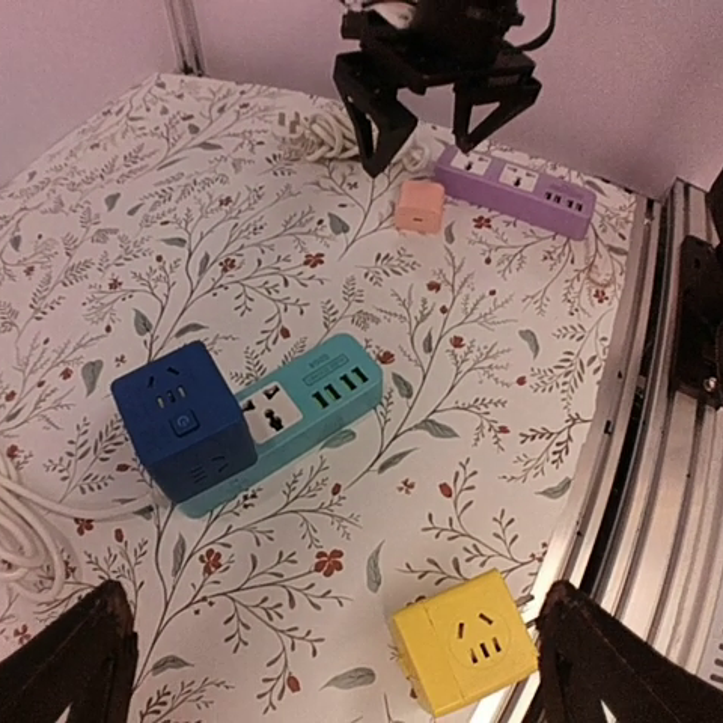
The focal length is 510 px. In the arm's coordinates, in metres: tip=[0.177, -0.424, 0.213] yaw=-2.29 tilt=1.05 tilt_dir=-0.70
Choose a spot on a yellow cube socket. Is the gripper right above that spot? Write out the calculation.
Yellow cube socket: pixel (464, 643)
Where the gripper would land: (342, 653)
Offset right in the picture ≈ 0.060 m
Offset up in the picture ≈ 0.000 m
Picture right, in the arm's axes = (cos(yaw), sin(yaw)) = (cos(-2.29), sin(-2.29)) = (-0.659, -0.752)
Picture up, in the arm's axes = (-sin(yaw), cos(yaw)) = (0.752, -0.659)
Move = offset right × picture right + offset up × picture up = 0.060 × (-0.659, -0.752) + 0.000 × (0.752, -0.659) = (-0.040, -0.045) m
Target = tip + move = (0.177, -0.424) + (-0.040, -0.045) = (0.137, -0.469) m
Length of the move = √((-0.040)² + (-0.045)²) = 0.060 m
Lined up (within 0.02 m)? 0.060 ≥ 0.02, so no
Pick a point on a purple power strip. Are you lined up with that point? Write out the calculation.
Purple power strip: pixel (555, 204)
Where the gripper would land: (342, 653)
Offset right in the picture ≈ 0.196 m
Offset up in the picture ≈ 0.350 m
Picture right, in the arm's axes = (cos(yaw), sin(yaw)) = (cos(-2.29), sin(-2.29)) = (-0.659, -0.752)
Picture up, in the arm's axes = (-sin(yaw), cos(yaw)) = (0.752, -0.659)
Move = offset right × picture right + offset up × picture up = 0.196 × (-0.659, -0.752) + 0.350 × (0.752, -0.659) = (0.134, -0.378) m
Target = tip + move = (0.177, -0.424) + (0.134, -0.378) = (0.311, -0.802) m
Length of the move = √(0.134² + (-0.378)²) = 0.401 m
Lined up (within 0.02 m)? 0.401 ≥ 0.02, so no
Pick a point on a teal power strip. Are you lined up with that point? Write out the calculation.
Teal power strip: pixel (327, 387)
Where the gripper would land: (342, 653)
Offset right in the picture ≈ -0.009 m
Offset up in the picture ≈ 0.164 m
Picture right, in the arm's axes = (cos(yaw), sin(yaw)) = (cos(-2.29), sin(-2.29)) = (-0.659, -0.752)
Picture up, in the arm's axes = (-sin(yaw), cos(yaw)) = (0.752, -0.659)
Move = offset right × picture right + offset up × picture up = -0.009 × (-0.659, -0.752) + 0.164 × (0.752, -0.659) = (0.129, -0.101) m
Target = tip + move = (0.177, -0.424) + (0.129, -0.101) = (0.306, -0.525) m
Length of the move = √(0.129² + (-0.101)²) = 0.164 m
Lined up (within 0.02 m)? 0.164 ≥ 0.02, so no
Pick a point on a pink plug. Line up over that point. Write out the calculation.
Pink plug: pixel (420, 204)
Where the gripper would land: (342, 653)
Offset right in the picture ≈ 0.070 m
Offset up in the picture ≈ 0.348 m
Picture right, in the arm's axes = (cos(yaw), sin(yaw)) = (cos(-2.29), sin(-2.29)) = (-0.659, -0.752)
Picture up, in the arm's axes = (-sin(yaw), cos(yaw)) = (0.752, -0.659)
Move = offset right × picture right + offset up × picture up = 0.070 × (-0.659, -0.752) + 0.348 × (0.752, -0.659) = (0.216, -0.282) m
Target = tip + move = (0.177, -0.424) + (0.216, -0.282) = (0.393, -0.706) m
Length of the move = √(0.216² + (-0.282)²) = 0.355 m
Lined up to begin with (within 0.02 m)? 0.355 ≥ 0.02, so no
